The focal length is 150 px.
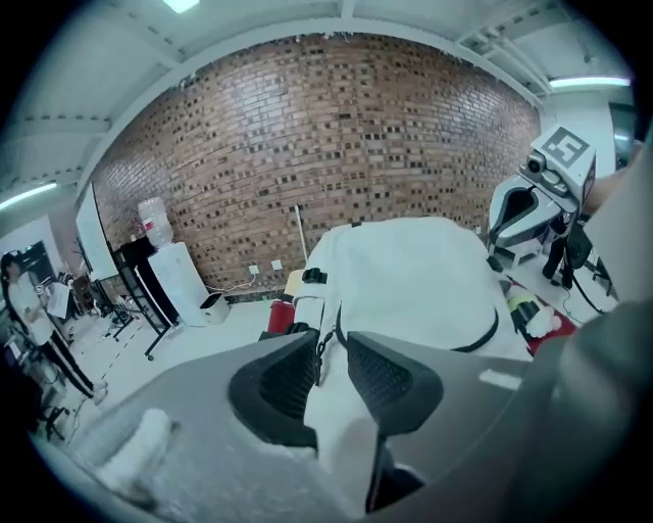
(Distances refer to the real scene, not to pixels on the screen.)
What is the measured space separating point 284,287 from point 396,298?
1437mm

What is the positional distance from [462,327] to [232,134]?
5.313 feet

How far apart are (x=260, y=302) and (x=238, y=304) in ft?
0.896

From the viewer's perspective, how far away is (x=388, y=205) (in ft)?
4.163

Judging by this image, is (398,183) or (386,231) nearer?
(386,231)

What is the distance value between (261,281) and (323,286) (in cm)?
141.3

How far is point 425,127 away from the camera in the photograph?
966mm

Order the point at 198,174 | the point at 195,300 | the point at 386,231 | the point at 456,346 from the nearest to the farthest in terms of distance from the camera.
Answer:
1. the point at 456,346
2. the point at 386,231
3. the point at 198,174
4. the point at 195,300

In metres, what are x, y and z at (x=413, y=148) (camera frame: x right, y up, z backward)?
(0.733, 0.935, -1.056)

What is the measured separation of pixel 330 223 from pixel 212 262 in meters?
1.255

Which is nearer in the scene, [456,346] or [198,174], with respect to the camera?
[456,346]

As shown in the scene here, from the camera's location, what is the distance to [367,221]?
51.92 inches

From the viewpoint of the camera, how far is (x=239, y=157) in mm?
1008

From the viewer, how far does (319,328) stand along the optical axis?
0.228 metres

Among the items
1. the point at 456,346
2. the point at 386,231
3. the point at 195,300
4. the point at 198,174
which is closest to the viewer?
the point at 456,346

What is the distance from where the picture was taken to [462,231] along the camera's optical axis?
25.9cm

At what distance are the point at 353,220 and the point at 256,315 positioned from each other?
4.245ft

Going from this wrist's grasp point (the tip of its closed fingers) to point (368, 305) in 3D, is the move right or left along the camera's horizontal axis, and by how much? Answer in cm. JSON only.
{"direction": "right", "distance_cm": 5.2}

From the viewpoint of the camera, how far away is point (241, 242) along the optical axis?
4.309 ft

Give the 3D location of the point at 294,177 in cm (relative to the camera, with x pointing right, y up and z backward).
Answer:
(-26.6, 63.6, -112.1)

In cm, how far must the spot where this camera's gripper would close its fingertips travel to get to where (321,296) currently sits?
15.8

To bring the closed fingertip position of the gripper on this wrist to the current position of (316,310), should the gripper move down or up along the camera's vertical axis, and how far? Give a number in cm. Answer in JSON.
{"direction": "down", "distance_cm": 3.5}

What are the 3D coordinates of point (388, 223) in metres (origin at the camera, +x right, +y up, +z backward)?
(0.135, 0.077, -0.328)

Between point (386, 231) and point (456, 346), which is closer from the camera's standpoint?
point (456, 346)

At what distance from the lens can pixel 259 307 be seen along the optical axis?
1475mm

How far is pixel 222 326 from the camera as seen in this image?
4.192 feet

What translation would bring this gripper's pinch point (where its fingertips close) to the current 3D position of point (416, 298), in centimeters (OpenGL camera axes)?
(11.8, -0.5, -8.8)
